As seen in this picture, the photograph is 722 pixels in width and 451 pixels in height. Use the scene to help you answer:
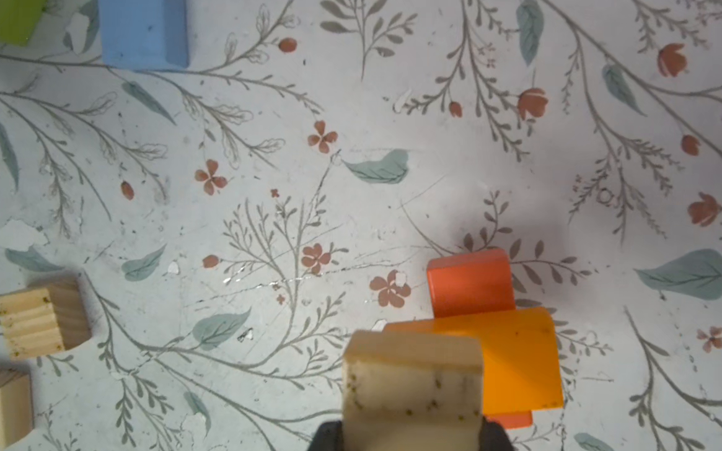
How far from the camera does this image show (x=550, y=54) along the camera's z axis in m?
0.154

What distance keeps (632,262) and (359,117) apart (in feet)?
0.413

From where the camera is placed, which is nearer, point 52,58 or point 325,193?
point 325,193

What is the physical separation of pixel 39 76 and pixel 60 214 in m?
0.060

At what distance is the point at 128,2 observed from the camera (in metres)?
0.179

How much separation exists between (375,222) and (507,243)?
0.185ft

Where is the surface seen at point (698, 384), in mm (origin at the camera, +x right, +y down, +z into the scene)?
(140, 62, 157)

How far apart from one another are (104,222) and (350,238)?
0.393 feet

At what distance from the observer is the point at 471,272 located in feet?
0.472

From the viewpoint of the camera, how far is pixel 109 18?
0.182 meters

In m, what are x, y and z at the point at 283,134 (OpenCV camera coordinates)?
(-0.032, -0.037, 0.185)

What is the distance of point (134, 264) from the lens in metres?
0.214

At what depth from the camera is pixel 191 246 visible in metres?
0.205

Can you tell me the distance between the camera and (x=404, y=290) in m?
0.182

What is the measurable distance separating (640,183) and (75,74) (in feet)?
0.824

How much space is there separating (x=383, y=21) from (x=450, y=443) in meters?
0.146

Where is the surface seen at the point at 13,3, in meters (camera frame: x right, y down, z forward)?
(-0.146, -0.089, 0.194)

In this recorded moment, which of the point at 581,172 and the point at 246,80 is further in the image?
the point at 246,80

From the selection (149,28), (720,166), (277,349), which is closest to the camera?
(720,166)

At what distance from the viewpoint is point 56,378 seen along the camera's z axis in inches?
9.25

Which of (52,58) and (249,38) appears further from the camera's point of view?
(52,58)

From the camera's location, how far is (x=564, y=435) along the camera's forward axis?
0.174 m

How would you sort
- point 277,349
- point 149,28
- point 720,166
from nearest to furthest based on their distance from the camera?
1. point 720,166
2. point 149,28
3. point 277,349
